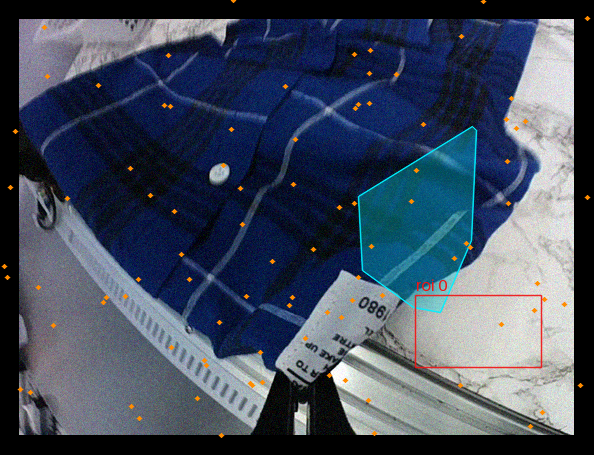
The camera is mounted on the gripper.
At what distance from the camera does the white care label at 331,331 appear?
The camera is 3.0 in from the white care label at 331,331.
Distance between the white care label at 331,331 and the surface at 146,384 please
The distance is about 11.9 in.
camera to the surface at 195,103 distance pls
That's 7.3 in.
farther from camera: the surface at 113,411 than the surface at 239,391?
Yes.
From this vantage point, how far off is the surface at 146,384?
10.9 in, roughly.
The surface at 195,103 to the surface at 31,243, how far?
Somewhere around 19.6 in.
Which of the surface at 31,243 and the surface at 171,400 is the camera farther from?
I think the surface at 31,243.
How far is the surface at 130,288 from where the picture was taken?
Its depth is about 11.5 in.
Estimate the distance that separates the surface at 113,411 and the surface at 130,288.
approx 7.4 in
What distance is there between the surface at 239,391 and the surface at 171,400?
Straight line: 3.7 in.
